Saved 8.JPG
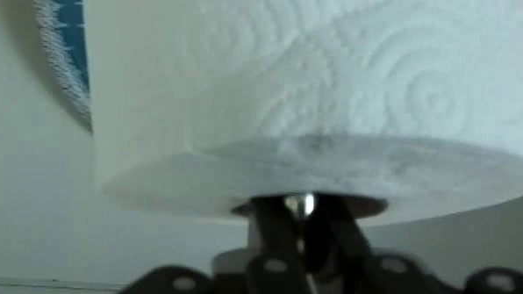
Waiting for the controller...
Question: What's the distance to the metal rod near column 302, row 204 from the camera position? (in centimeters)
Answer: 16.6

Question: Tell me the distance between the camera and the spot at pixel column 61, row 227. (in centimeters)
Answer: 64.9

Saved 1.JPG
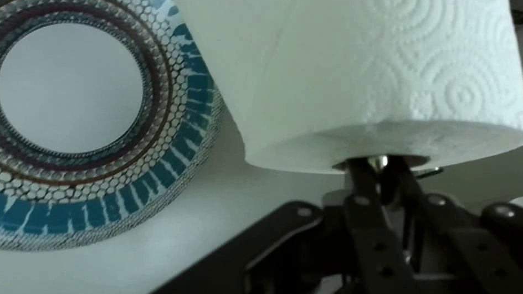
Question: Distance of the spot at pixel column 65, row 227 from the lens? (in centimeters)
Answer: 57.2

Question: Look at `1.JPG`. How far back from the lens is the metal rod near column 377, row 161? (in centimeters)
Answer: 15.9

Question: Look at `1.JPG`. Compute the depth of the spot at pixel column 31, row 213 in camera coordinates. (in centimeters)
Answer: 54.8

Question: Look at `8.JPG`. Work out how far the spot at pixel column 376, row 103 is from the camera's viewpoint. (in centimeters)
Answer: 13.1

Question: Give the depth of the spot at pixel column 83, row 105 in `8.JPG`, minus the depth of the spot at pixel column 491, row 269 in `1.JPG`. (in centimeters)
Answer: 55.5

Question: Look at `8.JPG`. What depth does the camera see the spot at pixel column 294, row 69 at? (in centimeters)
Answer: 13.1

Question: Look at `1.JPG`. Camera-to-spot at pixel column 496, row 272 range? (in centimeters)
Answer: 8.4

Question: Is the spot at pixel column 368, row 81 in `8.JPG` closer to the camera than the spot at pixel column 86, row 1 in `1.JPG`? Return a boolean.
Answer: True

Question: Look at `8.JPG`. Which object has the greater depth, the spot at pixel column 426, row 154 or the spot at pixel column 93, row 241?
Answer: spot at pixel column 93, row 241

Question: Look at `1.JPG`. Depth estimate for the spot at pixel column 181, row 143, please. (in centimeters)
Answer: 64.7

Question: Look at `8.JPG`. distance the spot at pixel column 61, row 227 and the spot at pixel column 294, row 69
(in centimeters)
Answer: 57.0

